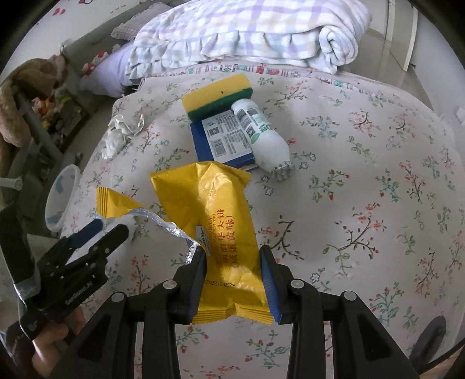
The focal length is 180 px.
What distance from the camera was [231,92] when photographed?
18.1 centimetres

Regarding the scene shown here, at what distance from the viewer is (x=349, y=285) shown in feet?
0.422

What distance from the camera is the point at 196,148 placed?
19.2 centimetres

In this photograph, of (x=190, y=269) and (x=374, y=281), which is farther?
(x=374, y=281)

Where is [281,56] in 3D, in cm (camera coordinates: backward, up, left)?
(-22.0, 25.5, -8.2)

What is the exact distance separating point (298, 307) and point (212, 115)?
0.713 ft

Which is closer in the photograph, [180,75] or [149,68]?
[180,75]

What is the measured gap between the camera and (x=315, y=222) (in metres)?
0.157

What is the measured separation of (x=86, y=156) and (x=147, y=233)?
46.16 inches

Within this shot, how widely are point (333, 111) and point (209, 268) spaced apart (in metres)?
0.251

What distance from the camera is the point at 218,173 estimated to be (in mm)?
109

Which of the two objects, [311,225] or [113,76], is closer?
[311,225]

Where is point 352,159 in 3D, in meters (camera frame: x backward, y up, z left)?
(-0.171, 0.053, -0.138)

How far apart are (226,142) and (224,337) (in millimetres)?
195

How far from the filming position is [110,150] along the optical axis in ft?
0.817

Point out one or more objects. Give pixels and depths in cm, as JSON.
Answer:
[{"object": "torn yellow snack wrapper", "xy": [218, 219], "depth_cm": 10.7}, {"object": "white bottle", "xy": [265, 137], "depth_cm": 16.1}]

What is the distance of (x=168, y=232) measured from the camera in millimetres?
186

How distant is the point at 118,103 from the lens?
12.99 inches
